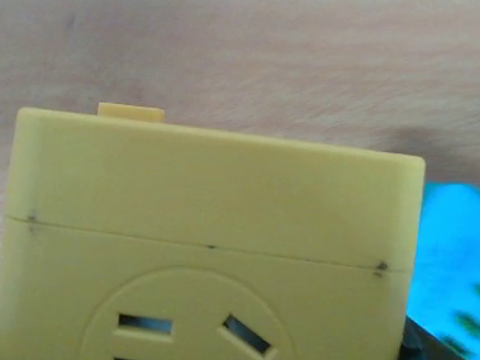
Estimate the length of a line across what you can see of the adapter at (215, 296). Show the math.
Real span ≈ 5.9 cm
Edge pixels: (0, 275), (404, 316)
Span in pixels = √((404 − 0)² + (316 − 275)²) = 406 px
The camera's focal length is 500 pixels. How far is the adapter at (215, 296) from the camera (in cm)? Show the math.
Depth = focal length × real span / span in pixels = 500 × 5.9 / 406 = 7.3 cm
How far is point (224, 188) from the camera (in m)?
0.072
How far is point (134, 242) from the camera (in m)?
0.072
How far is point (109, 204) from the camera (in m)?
0.072
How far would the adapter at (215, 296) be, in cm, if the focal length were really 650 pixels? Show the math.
Depth = focal length × real span / span in pixels = 650 × 5.9 / 406 = 9.4 cm
